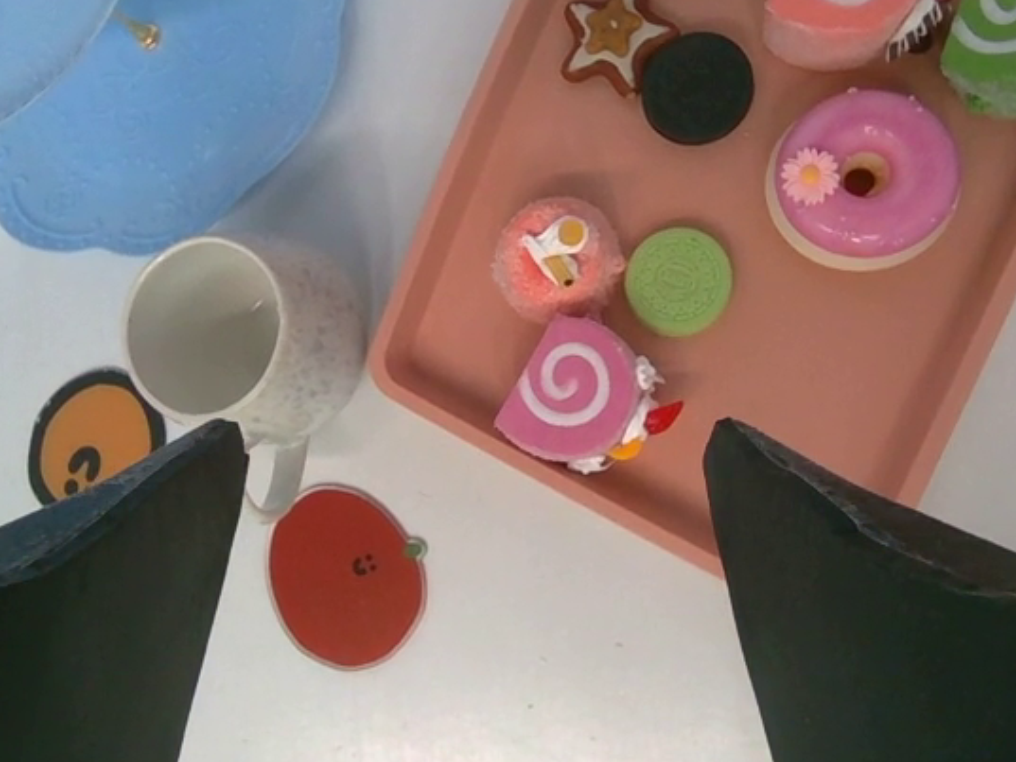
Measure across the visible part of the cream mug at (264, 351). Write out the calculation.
Real span ~ 10.0 cm
Edges: (168, 250), (329, 420)
Apparent span = sqrt((329 - 168)**2 + (420 - 250)**2) = 234 px
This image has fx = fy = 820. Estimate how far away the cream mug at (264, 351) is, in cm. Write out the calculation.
Depth = focal length * real span / apparent span = 820 * 10.0 / 234 = 35.0 cm
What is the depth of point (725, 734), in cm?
34.5
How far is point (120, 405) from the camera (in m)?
0.443
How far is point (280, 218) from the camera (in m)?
0.426
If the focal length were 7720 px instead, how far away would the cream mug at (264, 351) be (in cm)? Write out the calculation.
Depth = focal length * real span / apparent span = 7720 * 10.0 / 234 = 329.9 cm
